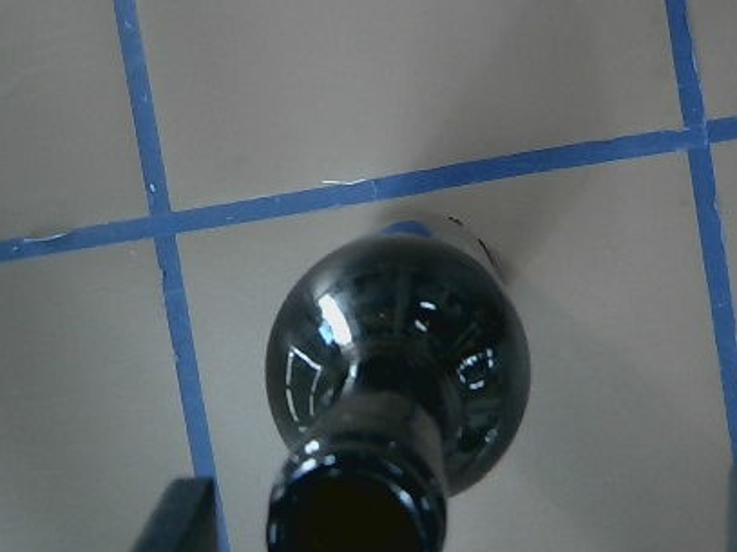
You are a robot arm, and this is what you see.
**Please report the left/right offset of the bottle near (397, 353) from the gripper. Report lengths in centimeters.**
1.4 cm left

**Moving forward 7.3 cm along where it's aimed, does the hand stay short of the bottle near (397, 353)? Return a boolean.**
False

